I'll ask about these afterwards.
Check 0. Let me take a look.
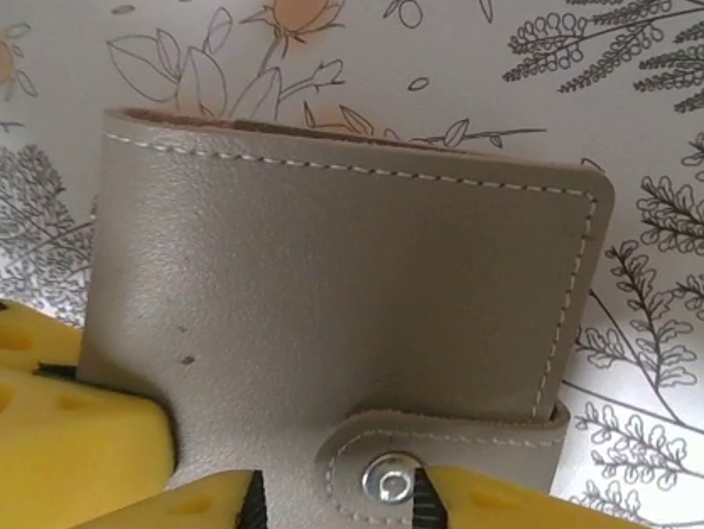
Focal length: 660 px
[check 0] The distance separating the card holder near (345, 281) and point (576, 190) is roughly 3.5 cm.
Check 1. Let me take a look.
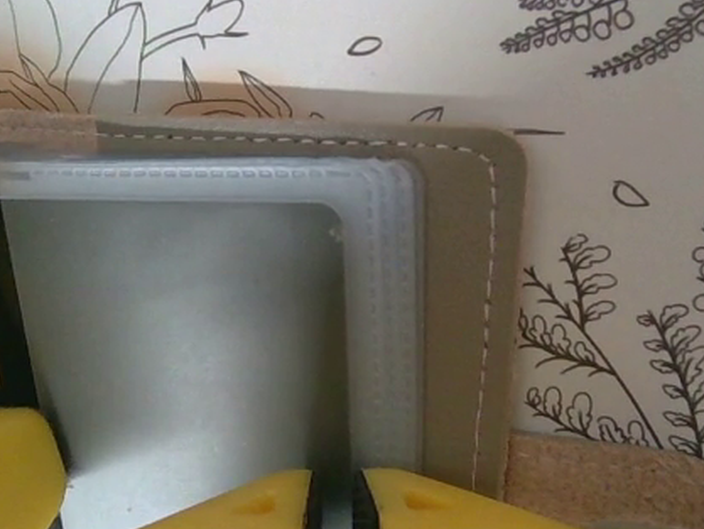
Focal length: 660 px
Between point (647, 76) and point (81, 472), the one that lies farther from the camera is point (81, 472).
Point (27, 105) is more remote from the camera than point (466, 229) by 2.1 cm.
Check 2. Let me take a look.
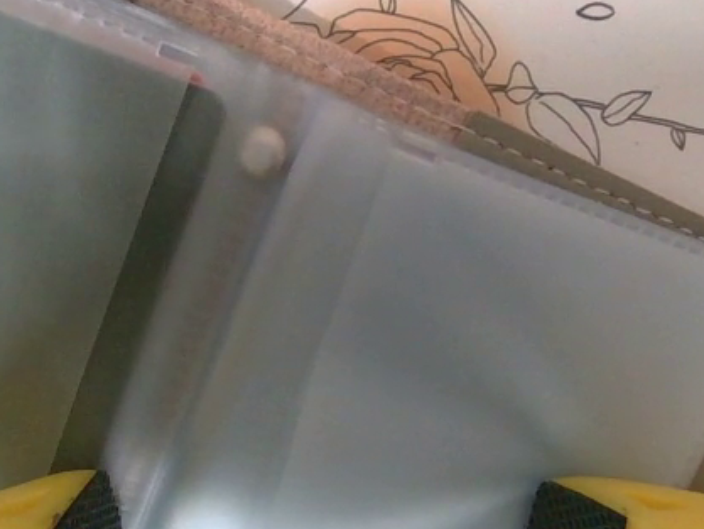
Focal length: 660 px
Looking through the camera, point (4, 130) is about 7.1 cm away.
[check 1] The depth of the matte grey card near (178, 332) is 9.0 cm.
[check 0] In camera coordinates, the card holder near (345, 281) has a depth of 9.9 cm.
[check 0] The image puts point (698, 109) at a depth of 10.6 cm.
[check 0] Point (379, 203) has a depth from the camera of 9.5 cm.
